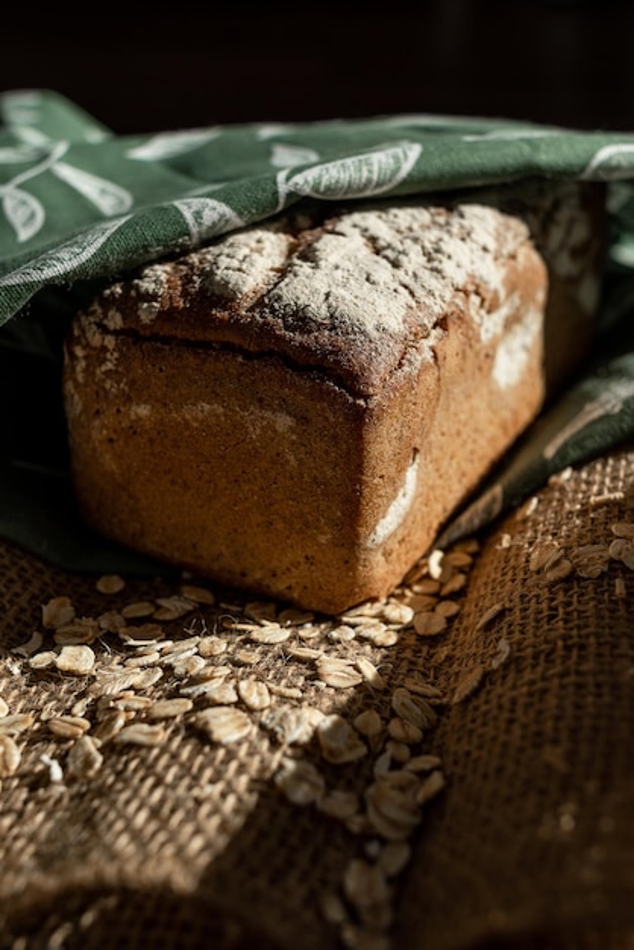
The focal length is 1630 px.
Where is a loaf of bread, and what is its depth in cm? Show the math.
Pixel: (328, 381)
Edges: (78, 500), (601, 249)
Span in the image = sqrt((601 - 78)^2 + (500 - 249)^2) = 580 px
Real span ≈ 17.5 cm
Distance = focal length * real span / span in the image = 1630 * 17.5 / 580 = 49.2 cm
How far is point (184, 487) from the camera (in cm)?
49.8
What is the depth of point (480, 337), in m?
0.51
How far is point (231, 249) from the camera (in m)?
0.49
